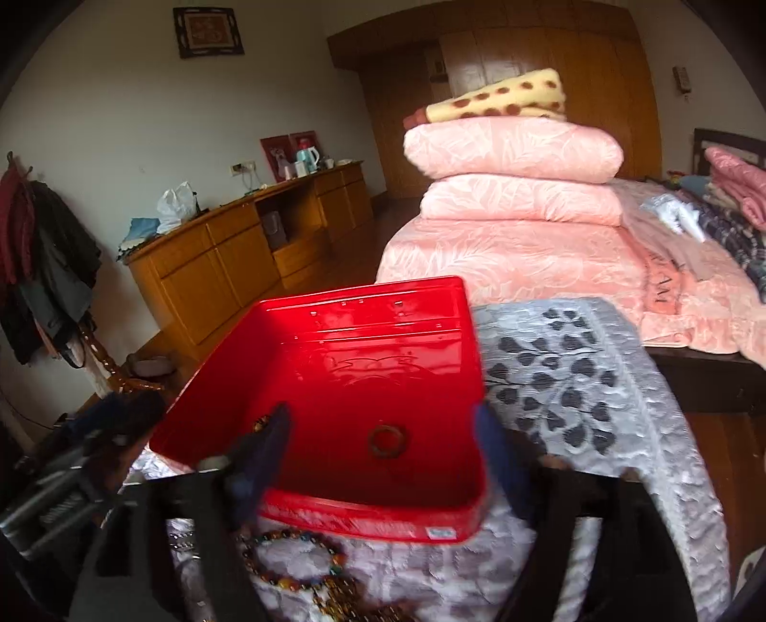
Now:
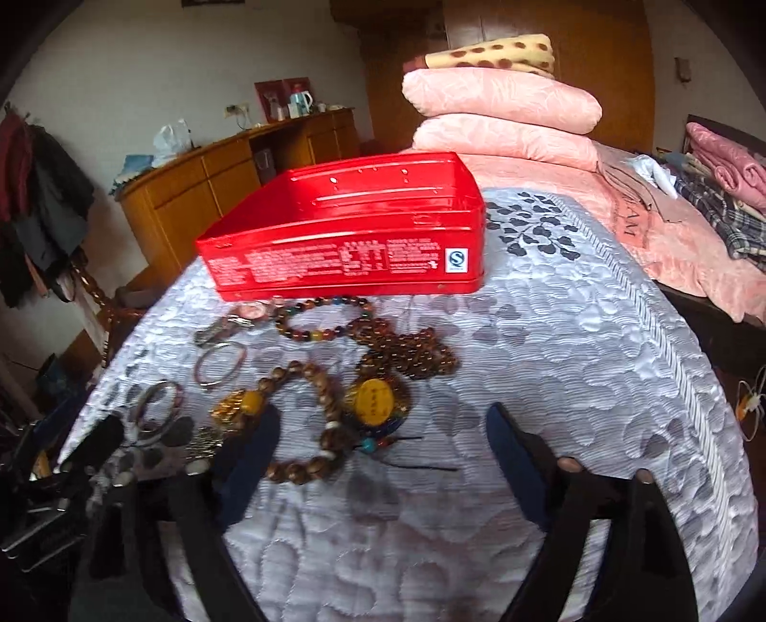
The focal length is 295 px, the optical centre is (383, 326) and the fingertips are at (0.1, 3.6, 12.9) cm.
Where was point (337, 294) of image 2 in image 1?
[306, 529]
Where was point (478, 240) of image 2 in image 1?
[471, 514]
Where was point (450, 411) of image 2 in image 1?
out of view
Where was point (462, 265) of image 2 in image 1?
[449, 536]
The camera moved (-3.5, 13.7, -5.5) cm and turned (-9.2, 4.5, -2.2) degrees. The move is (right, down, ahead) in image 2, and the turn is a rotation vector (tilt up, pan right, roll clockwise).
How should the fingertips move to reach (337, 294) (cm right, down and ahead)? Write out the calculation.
In image 1: (306, 529)
Lens distortion: too large to triangulate
Estimated depth ≈ 23.3 cm
Right of the camera = (x − centre x) × depth / focal length = (337 − 383) × 23.3 / 295 = -3.6 cm
Down from the camera = (y − centre y) × depth / focal length = (294 − 326) × 23.3 / 295 = -2.5 cm
From the fingertips = (right, down, depth) − fingertips = (-3.6, -2.5, 23.3) − (0.1, 3.6, 12.9) = (-3.7, -6.1, 10.4) cm
Would the fingertips close on that exact spot? no
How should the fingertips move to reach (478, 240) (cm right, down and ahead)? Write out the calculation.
In image 1: (471, 514)
Lens distortion: too large to triangulate
Estimated depth ≈ 19.0 cm
Right of the camera ≈ 6.6 cm
Down from the camera ≈ -5.9 cm
From the fingertips = (right, down, depth) − fingertips = (6.6, -5.9, 19.0) − (0.1, 3.6, 12.9) = (6.5, -9.5, 6.1) cm
Would the fingertips close on that exact spot? no
